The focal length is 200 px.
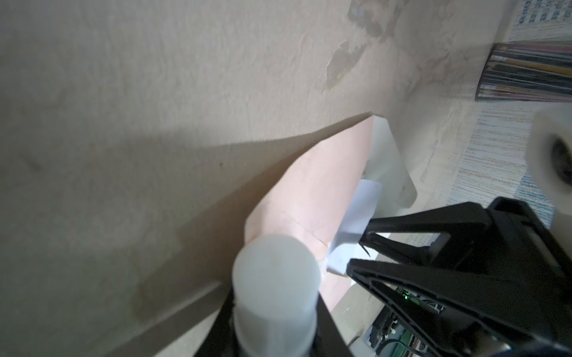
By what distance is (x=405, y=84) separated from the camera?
0.147 m

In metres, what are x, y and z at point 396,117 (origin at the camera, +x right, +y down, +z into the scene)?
(0.093, -0.039, 0.153)

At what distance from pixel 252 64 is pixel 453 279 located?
0.451 ft

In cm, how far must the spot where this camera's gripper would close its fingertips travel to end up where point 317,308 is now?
2.9

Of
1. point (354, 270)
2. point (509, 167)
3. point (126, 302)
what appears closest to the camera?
point (126, 302)

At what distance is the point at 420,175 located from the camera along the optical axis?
0.835ft

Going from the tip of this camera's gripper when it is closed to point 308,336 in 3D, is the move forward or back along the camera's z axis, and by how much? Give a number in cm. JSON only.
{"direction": "back", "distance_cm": 3.6}

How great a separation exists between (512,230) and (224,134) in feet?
0.542

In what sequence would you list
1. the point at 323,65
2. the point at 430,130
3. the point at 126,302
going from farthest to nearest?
the point at 430,130
the point at 323,65
the point at 126,302

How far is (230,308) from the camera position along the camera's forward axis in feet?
0.236

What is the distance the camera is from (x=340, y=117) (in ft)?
0.350

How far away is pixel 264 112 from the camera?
75 millimetres

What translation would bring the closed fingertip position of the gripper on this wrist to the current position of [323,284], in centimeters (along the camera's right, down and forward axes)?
(3.8, 3.0, 5.9)

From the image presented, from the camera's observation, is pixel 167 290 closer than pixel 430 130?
Yes

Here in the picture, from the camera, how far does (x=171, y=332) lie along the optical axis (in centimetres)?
7.9

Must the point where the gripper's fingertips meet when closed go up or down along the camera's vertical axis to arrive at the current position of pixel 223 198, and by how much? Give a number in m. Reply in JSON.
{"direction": "up", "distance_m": 0.042}

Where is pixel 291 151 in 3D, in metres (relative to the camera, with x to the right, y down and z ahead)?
(0.007, -0.009, 0.090)

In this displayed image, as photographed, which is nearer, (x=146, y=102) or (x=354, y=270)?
(x=146, y=102)

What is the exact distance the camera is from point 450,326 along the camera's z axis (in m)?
0.119

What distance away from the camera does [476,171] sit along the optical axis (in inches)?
19.91

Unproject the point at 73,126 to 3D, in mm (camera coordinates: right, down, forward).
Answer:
(-45, -10, 45)

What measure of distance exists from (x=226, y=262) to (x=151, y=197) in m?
0.043

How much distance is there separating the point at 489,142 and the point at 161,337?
695 millimetres

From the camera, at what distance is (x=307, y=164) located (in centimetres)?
9.7

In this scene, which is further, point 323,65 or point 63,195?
point 323,65

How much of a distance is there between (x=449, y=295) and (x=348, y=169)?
0.250 ft

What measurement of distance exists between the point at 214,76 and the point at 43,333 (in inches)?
3.14
